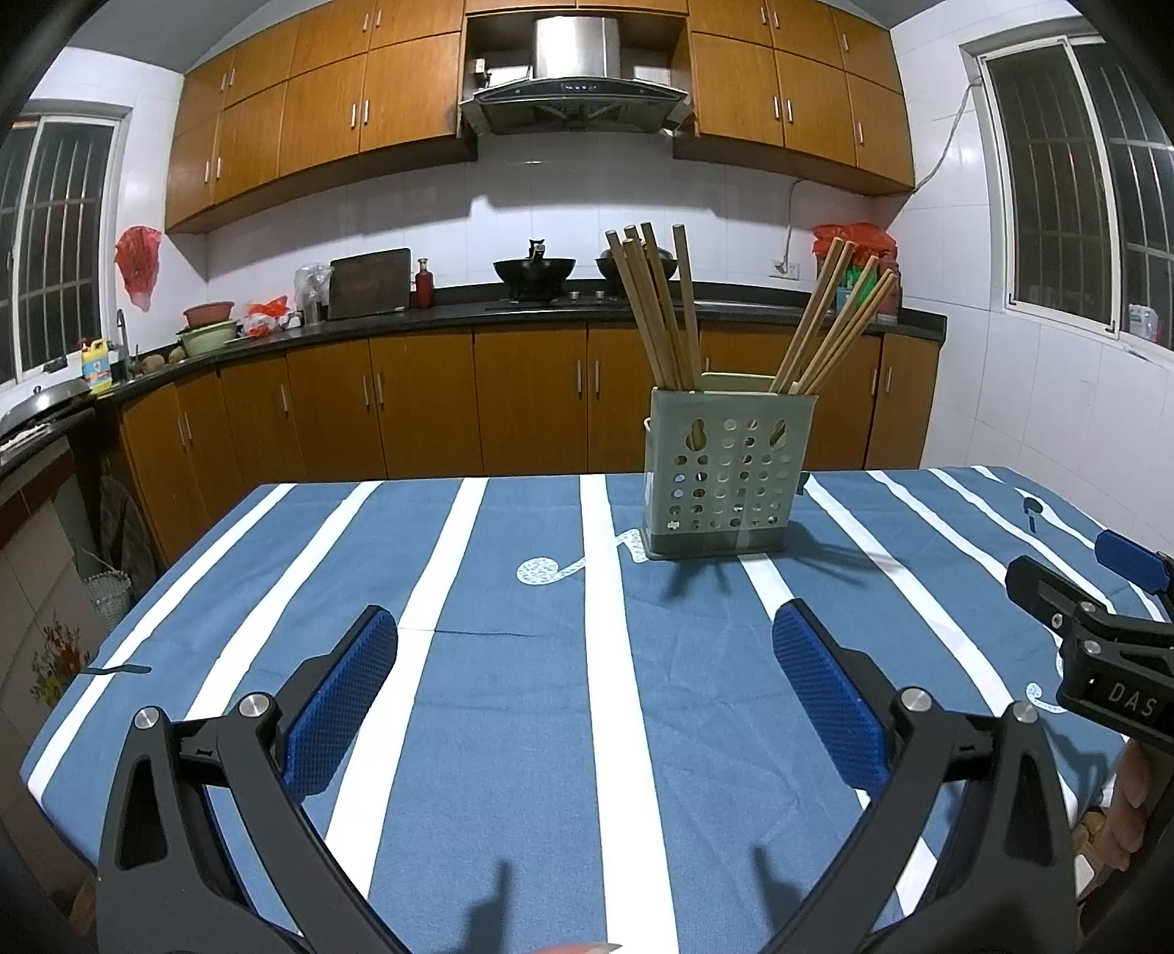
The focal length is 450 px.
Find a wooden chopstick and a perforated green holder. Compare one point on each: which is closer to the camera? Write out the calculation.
Wooden chopstick: pixel (613, 240), depth ≈ 24.1 cm
Perforated green holder: pixel (723, 494), depth ≈ 36.0 cm
Comparison: 24.1 < 36.0
Closer: wooden chopstick
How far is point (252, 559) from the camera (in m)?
0.351
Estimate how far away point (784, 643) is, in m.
0.102
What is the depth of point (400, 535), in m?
0.408
